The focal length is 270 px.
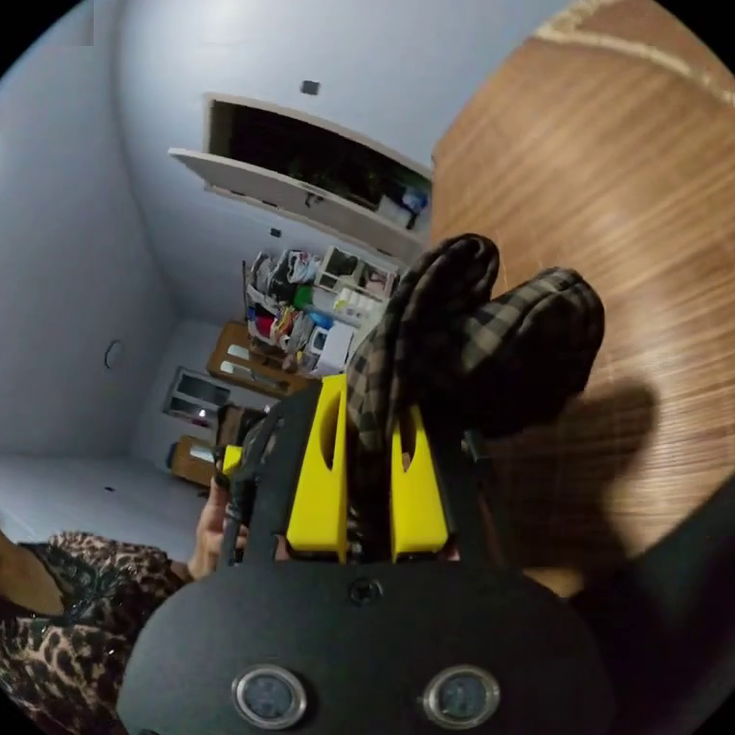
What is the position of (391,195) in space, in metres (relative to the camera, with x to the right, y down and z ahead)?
(0.322, -2.338, 3.241)

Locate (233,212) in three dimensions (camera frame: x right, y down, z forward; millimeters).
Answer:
(-1680, -1983, 2864)

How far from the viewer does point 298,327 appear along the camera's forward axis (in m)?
3.222

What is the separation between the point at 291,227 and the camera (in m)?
3.038

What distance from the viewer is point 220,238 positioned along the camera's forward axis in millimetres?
3229

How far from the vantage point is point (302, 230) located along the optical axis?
306.8 cm

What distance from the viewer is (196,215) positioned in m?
2.873

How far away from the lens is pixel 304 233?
312.0 centimetres

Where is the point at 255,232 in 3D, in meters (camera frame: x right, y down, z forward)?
(-1.472, -1.802, 3.131)

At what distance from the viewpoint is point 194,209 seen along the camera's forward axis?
2.774 metres

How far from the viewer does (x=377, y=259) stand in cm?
330.5

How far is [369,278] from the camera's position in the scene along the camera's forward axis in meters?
3.278
